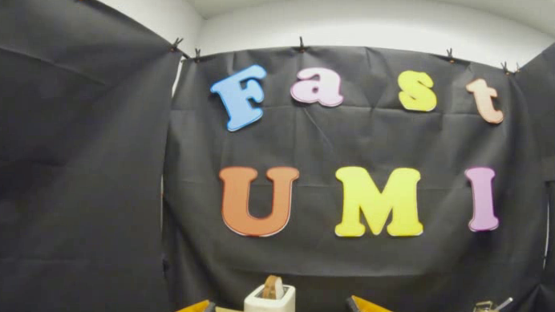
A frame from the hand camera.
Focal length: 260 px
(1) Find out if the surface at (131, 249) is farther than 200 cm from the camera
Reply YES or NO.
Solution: NO
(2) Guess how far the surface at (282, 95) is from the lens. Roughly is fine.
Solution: 118 cm
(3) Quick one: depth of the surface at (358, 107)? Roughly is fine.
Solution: 109 cm
